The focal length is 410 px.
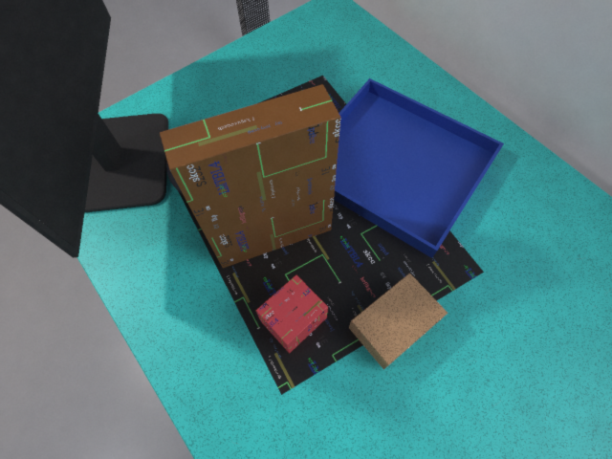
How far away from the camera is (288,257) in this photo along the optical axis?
720 millimetres

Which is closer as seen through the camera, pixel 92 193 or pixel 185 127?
pixel 185 127

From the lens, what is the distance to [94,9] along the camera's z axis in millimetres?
744

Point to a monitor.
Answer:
(68,122)

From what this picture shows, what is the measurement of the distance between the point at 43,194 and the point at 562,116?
2.951ft

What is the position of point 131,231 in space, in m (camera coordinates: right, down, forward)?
(-0.316, 0.004, 0.749)

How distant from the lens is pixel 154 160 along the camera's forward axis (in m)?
0.81

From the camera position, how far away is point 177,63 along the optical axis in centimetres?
220.4

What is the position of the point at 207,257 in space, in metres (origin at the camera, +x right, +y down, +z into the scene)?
(-0.172, 0.049, 0.724)

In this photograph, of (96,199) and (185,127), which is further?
(96,199)

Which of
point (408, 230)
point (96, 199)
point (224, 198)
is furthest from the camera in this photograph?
point (96, 199)

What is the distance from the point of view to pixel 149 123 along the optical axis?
0.85m

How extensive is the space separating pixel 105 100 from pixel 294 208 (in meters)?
1.88

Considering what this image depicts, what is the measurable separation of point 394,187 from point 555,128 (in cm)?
36.6

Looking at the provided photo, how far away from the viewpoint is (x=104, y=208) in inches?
29.98

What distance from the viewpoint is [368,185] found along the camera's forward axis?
780 millimetres

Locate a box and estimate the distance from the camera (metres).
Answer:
(293,313), 0.609 metres

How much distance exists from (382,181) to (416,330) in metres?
0.30

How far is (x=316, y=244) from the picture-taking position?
0.73 metres
